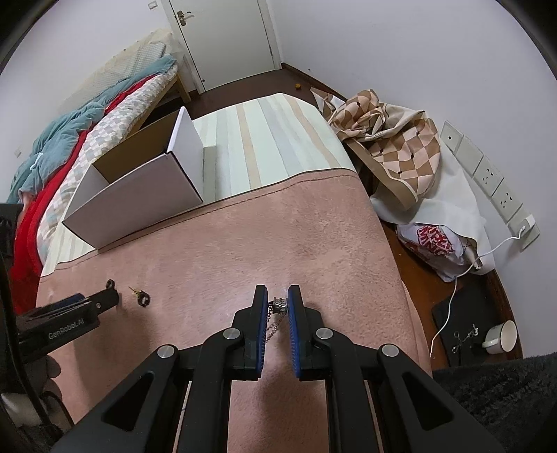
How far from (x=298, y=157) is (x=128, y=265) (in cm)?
21.8

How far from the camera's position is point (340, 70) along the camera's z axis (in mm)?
896

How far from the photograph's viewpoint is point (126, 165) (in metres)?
0.249

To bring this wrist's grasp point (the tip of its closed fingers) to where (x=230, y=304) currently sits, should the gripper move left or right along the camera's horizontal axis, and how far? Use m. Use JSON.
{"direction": "left", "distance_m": 0.036}

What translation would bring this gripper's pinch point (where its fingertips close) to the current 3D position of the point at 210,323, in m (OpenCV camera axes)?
(-0.050, 0.027, 0.015)

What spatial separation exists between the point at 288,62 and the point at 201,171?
2.138 metres

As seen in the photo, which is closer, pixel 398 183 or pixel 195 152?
pixel 195 152

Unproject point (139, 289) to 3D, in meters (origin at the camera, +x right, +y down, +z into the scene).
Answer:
(-0.132, 0.050, 0.170)

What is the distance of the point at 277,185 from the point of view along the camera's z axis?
0.204m

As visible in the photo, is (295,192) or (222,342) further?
(295,192)

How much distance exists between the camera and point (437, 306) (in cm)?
46.7

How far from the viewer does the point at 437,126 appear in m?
0.489

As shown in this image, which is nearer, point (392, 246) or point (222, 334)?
point (222, 334)

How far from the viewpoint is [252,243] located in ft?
0.570

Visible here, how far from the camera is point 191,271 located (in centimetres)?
17.0

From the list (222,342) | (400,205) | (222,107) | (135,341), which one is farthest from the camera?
(222,107)

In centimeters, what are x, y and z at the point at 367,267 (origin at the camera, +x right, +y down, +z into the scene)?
(6.5, 2.2, 14.5)

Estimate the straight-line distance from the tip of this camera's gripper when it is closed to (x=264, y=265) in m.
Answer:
0.037

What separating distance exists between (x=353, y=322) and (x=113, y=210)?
24.3 cm

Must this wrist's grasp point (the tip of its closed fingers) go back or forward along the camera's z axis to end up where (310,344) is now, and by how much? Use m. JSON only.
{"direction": "back", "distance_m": 0.057}

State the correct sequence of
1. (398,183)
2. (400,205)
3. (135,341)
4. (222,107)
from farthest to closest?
(222,107)
(400,205)
(398,183)
(135,341)

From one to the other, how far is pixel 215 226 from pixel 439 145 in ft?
1.984

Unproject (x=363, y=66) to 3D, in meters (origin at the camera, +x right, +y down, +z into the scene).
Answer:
(0.397, -0.783, 0.696)

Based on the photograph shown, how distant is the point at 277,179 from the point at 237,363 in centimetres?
17.6

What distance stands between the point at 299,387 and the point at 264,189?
17.1 cm

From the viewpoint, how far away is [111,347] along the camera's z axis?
141 millimetres

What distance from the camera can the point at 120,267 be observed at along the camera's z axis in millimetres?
189
